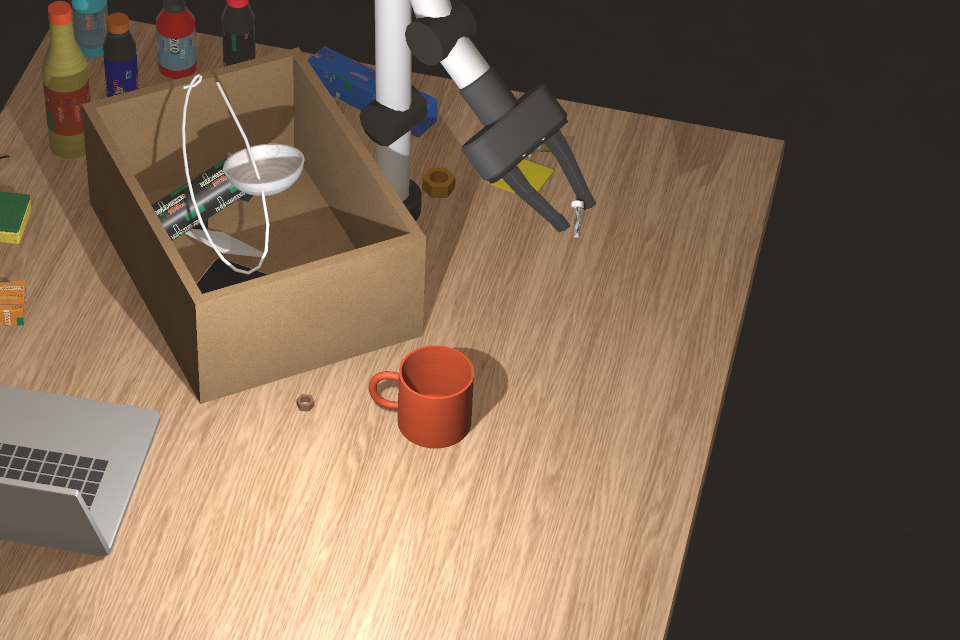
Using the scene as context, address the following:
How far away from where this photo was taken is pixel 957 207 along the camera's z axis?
4577 mm

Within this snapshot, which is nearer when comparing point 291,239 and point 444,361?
point 444,361

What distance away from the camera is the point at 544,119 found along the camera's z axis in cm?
322.4

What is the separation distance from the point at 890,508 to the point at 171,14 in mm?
1348

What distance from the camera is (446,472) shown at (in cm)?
317.5

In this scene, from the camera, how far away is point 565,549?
3.096 m

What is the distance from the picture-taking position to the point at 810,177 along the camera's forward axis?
4617 millimetres

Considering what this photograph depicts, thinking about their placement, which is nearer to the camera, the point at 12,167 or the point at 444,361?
the point at 444,361

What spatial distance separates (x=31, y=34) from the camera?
481.4cm

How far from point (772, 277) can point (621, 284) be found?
1055 millimetres

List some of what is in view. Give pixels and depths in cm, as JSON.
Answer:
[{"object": "mug", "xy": [431, 396], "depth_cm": 325.9}, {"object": "bowl", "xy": [269, 166], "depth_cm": 336.9}]

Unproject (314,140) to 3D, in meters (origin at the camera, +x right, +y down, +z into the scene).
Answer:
(-0.218, -0.236, 3.478)

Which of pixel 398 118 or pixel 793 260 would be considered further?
pixel 793 260

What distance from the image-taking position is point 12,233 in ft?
11.210

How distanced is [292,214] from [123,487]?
52.8cm

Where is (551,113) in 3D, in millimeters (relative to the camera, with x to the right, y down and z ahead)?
(87, -252, 3228)

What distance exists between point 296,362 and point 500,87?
0.423 m

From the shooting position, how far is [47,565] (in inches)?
119.96
